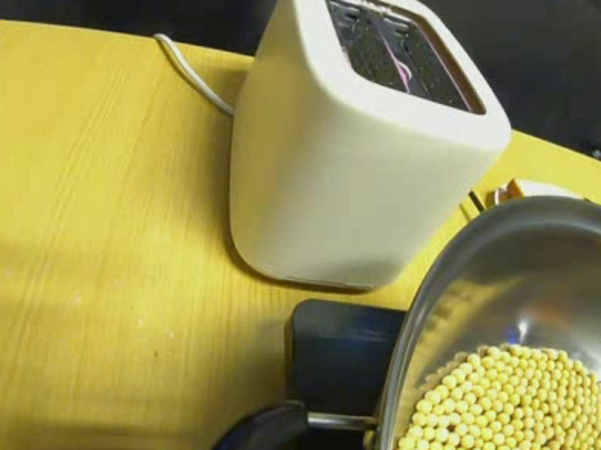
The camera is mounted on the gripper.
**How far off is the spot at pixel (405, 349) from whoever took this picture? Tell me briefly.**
The distance between the lens and the spot at pixel (405, 349) is 0.128 m.

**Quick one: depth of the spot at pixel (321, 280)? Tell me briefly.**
The spot at pixel (321, 280) sits 0.329 m from the camera.

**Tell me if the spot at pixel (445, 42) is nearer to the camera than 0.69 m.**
Yep

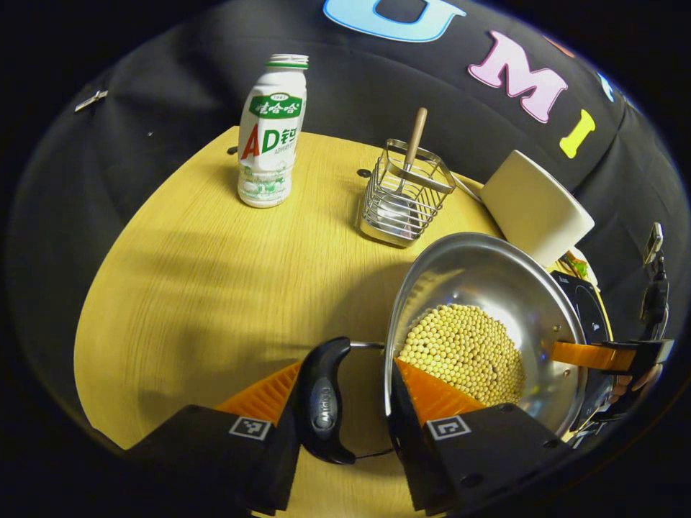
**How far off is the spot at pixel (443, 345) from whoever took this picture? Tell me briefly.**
The distance between the lens and the spot at pixel (443, 345) is 0.187 m.

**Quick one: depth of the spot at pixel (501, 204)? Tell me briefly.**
The spot at pixel (501, 204) sits 0.382 m from the camera.

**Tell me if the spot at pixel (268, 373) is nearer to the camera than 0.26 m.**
Yep

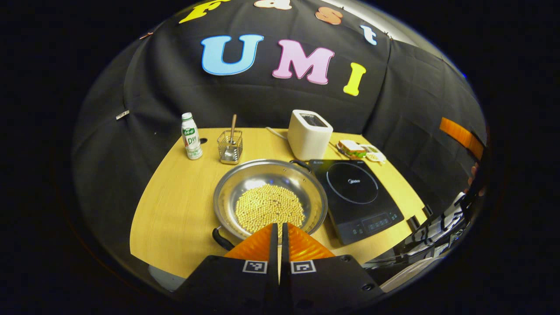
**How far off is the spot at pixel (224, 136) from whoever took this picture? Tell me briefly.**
The distance between the lens and the spot at pixel (224, 136) is 0.506 m.

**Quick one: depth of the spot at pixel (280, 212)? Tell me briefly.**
The spot at pixel (280, 212) sits 0.341 m from the camera.

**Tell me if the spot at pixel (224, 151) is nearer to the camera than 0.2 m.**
Nope

